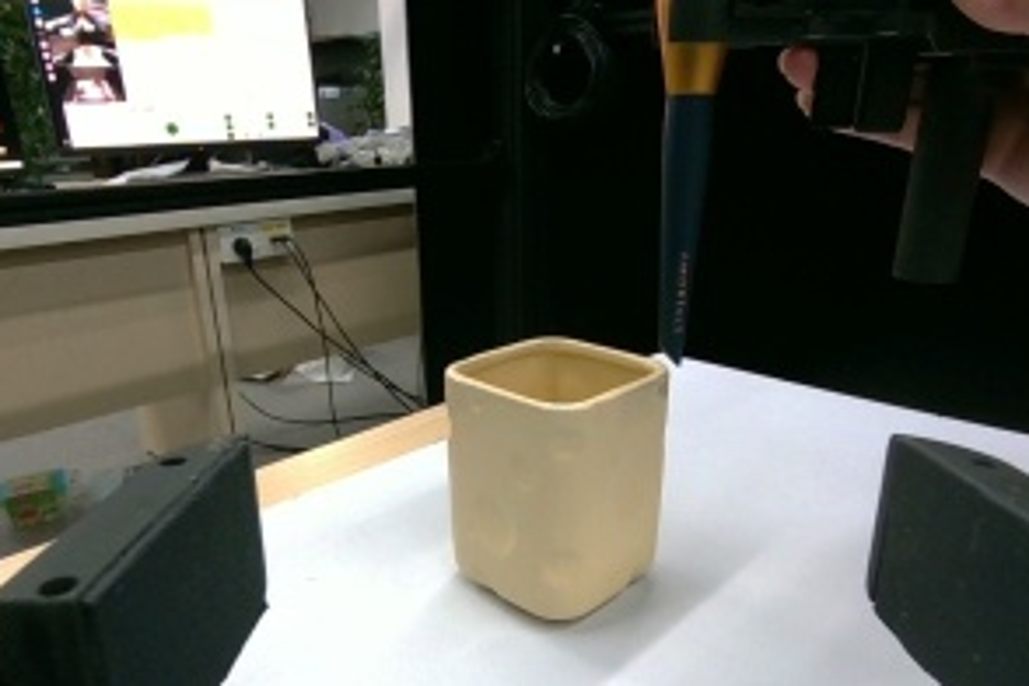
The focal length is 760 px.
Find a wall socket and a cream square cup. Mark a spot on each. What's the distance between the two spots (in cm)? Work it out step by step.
Wall socket: at (264, 232), depth ≈ 153.6 cm
Cream square cup: at (586, 540), depth ≈ 32.2 cm
Offset across the image ≈ 67.4 cm
Depth offset = 153.6 - 32.2 = 121.4 cm
Distance = √(offset across the image² + depth offset²) = √(67.4² + 121.4²) = 138.9 cm
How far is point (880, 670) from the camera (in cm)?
31.4
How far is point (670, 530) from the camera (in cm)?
42.5
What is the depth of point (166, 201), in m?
1.054
